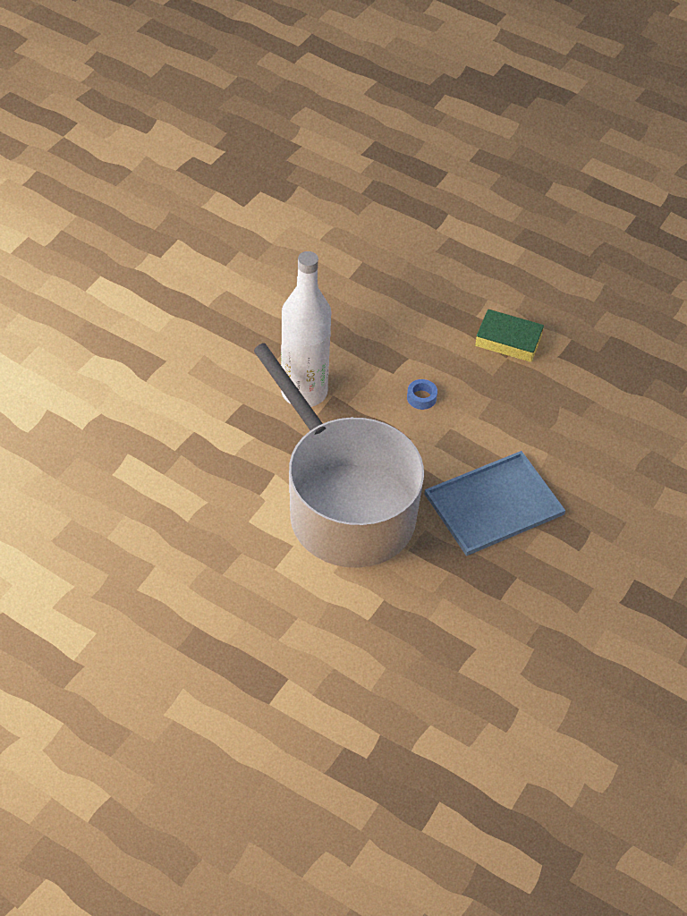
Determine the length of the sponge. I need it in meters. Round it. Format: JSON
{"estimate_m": 0.1}
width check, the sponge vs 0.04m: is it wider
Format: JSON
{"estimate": true}
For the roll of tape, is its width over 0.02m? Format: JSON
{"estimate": true}
